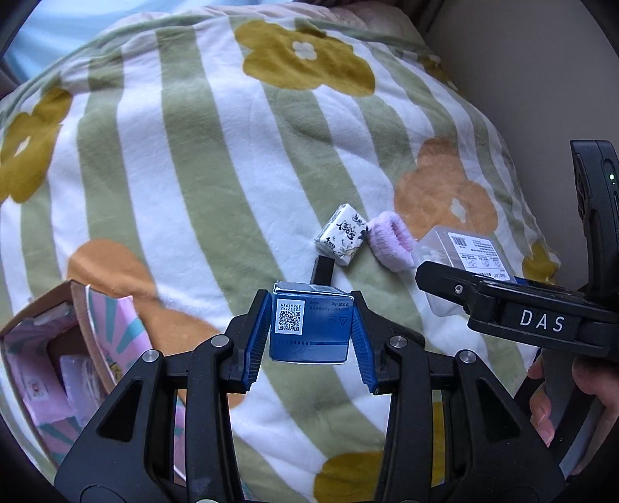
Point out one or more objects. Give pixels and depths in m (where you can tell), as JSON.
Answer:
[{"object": "pink fluffy band", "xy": [391, 242]}, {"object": "small blue carton", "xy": [310, 329], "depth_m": 0.105}, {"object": "small black box", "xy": [323, 270], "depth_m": 0.270}, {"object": "wall", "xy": [542, 77]}, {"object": "open pink patterned cardboard box", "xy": [83, 310]}, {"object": "white tissue pack", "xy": [342, 239], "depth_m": 0.282}]

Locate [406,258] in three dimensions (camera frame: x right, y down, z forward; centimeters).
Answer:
(12.0, 2.2, 27.7)

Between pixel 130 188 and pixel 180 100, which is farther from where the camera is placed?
pixel 180 100

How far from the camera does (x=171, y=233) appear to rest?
23.8cm

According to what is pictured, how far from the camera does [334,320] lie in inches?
4.15

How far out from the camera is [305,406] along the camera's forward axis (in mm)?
226

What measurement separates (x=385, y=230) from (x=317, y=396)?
21.7cm

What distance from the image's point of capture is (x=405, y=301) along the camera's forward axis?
1.005ft

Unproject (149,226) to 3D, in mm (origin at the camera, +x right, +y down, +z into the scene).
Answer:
(-184, -16, 230)

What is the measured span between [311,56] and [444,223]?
0.389 meters

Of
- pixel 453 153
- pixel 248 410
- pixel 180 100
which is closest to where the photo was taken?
pixel 248 410

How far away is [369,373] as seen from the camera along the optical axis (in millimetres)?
72

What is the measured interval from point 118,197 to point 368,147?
350 millimetres

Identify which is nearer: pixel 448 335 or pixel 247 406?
pixel 247 406

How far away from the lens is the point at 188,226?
0.808ft

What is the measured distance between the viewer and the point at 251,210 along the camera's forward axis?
272 mm

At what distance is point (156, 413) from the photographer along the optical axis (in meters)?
0.046

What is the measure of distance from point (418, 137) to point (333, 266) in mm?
284
